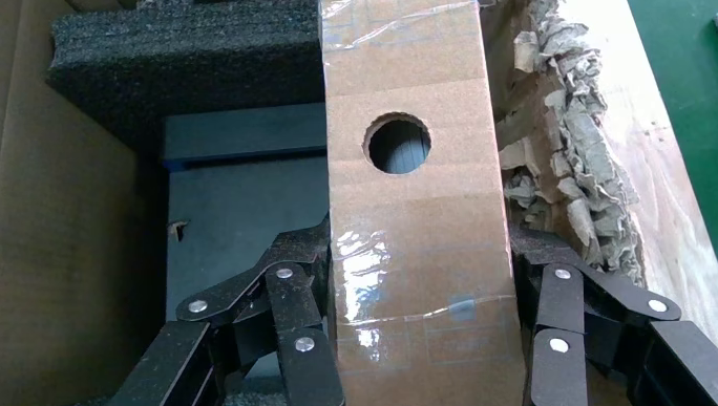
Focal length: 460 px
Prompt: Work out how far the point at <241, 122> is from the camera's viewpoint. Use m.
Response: 0.393

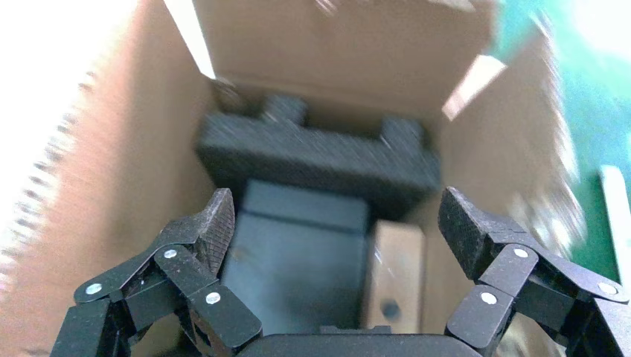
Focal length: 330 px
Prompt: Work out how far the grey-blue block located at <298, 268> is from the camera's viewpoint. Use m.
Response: 0.412

